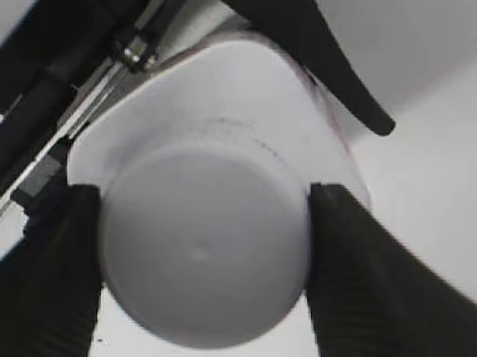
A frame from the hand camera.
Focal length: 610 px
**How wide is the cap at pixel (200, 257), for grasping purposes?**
Something like 3.5 cm.

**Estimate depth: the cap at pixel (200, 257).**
The camera is 10.4 cm from the cap at pixel (200, 257).

